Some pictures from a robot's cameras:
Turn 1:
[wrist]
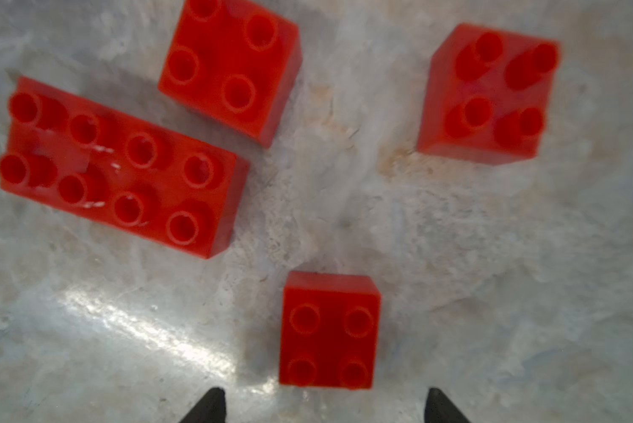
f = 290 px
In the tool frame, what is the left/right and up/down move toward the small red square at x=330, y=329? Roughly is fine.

left: 0 inches / up: 1 inch

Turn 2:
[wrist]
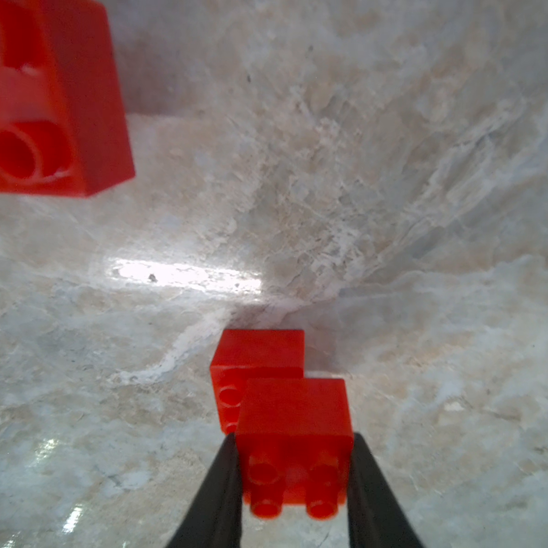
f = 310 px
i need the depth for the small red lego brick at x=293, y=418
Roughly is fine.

3 inches

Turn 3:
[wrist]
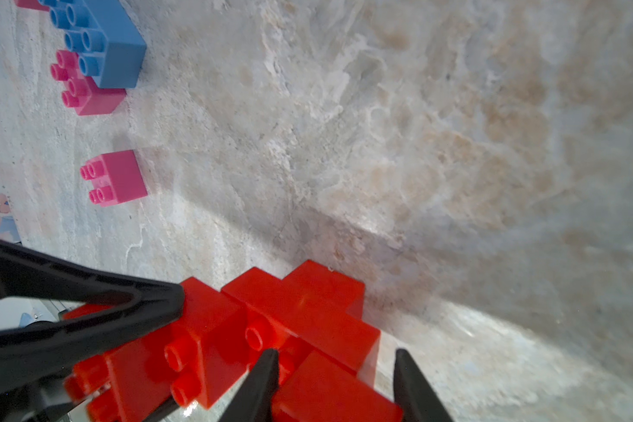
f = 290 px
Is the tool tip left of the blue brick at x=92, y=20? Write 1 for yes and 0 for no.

0

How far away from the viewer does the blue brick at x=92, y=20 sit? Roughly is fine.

6 inches

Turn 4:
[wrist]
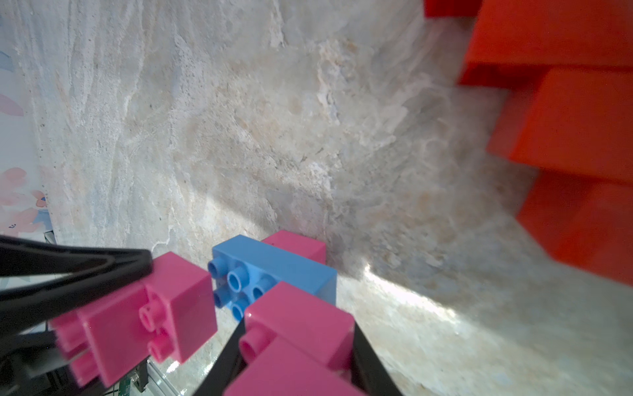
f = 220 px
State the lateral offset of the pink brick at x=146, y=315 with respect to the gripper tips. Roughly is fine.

left: 2 inches

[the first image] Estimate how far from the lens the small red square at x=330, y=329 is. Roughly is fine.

4 inches

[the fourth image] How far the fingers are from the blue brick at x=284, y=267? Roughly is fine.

1 inch

